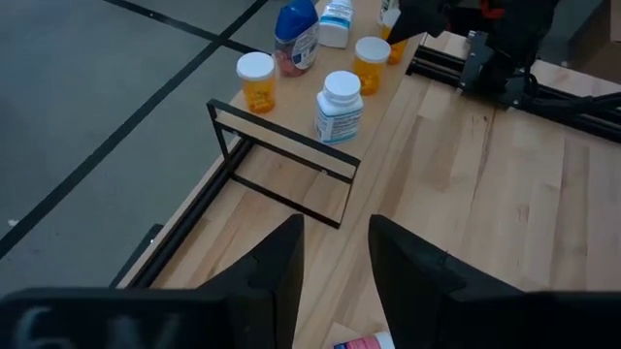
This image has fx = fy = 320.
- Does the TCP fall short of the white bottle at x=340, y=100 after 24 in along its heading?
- nope
